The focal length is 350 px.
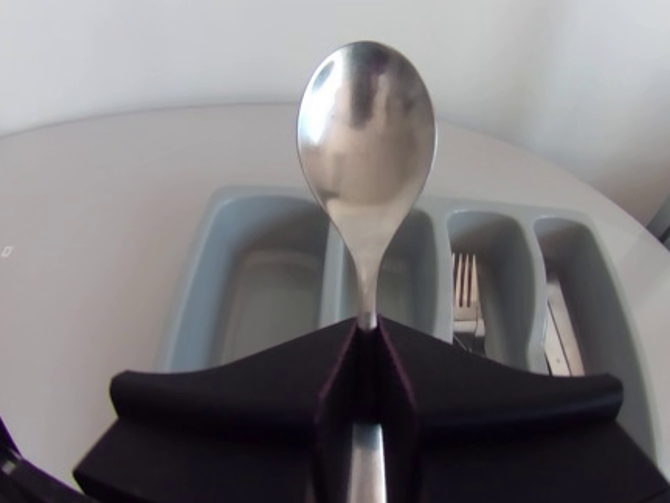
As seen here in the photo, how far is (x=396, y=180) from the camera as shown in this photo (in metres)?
0.099

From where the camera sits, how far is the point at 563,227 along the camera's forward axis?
0.735 feet

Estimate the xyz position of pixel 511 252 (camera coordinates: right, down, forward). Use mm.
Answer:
(120, 2, 222)

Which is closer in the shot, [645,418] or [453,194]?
[645,418]

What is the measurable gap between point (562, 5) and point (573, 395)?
489 millimetres

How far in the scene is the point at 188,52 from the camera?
15.11 inches

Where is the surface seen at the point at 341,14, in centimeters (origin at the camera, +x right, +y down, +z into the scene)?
(0.2, -27.9, 35.1)

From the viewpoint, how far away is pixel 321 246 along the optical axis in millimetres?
249

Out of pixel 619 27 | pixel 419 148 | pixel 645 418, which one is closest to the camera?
pixel 419 148

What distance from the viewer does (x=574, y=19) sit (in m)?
0.306

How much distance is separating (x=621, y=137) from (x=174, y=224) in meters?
0.665

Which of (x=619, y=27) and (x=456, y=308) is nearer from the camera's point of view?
(x=456, y=308)

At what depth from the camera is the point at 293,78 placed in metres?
0.418

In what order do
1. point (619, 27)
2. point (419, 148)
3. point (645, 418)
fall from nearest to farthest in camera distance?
point (419, 148) → point (645, 418) → point (619, 27)

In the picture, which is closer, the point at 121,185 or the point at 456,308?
the point at 456,308

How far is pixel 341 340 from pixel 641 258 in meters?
0.378

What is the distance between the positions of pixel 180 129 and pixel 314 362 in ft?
1.383

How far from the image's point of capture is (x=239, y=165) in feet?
1.140

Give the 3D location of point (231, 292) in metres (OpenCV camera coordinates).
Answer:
(-0.075, 0.030, 0.246)

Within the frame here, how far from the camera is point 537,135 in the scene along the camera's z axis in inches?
18.02

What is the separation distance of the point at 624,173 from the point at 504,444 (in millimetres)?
705

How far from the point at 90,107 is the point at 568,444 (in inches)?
25.07

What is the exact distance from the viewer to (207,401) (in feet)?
0.141
